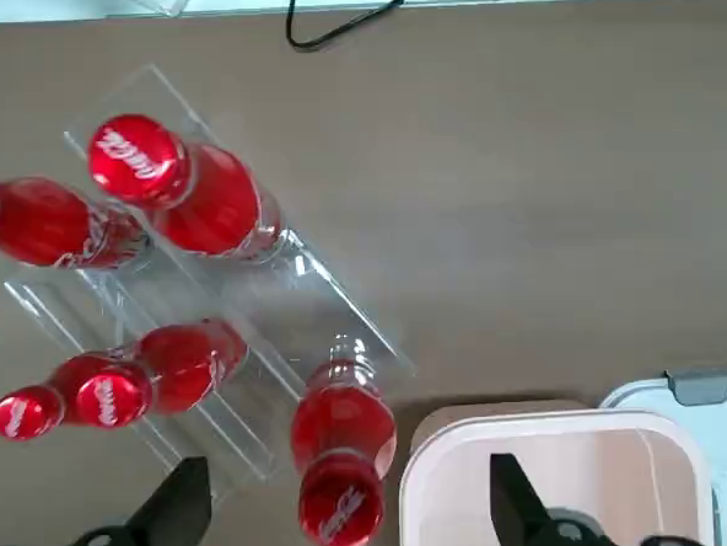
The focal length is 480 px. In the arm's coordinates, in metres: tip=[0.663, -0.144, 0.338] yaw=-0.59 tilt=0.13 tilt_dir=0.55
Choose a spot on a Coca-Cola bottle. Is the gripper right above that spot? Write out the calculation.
Coca-Cola bottle: at (340, 451)
Where the gripper would land: (354, 428)
Error right in the image ≈ -0.005 m
Error up in the image ≈ -0.003 m
Image right, in the arm's axes = (cos(yaw), sin(yaw)) = (cos(-0.59), sin(-0.59)) = (0.831, -0.556)
Image up, in the arm's axes = (-sin(yaw), cos(yaw)) = (0.556, 0.831)
Move = error right × image right + error up × image up = -0.005 × (0.831, -0.556) + (-0.003) × (0.556, 0.831) = (-0.006, 0.000) m
Target = tip + move = (0.663, -0.144) + (-0.006, 0.000) = (0.657, -0.144) m
Distance to move = √((-0.006)² + 0.000²) = 0.006 m
Lined up (within 0.02 m)? 0.006 < 0.02, so yes
